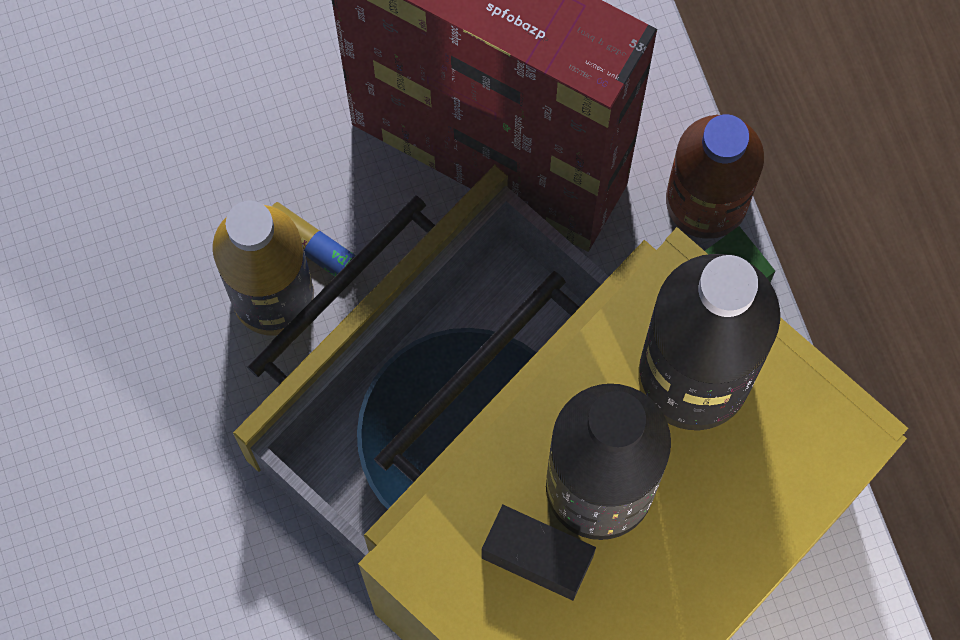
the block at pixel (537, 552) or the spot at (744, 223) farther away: spot at (744, 223)
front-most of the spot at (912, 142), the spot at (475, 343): spot at (475, 343)
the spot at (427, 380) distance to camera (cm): 161
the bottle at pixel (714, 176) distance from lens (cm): 156
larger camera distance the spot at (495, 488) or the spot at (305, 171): spot at (305, 171)
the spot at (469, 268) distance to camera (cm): 164
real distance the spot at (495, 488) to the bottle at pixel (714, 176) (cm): 30
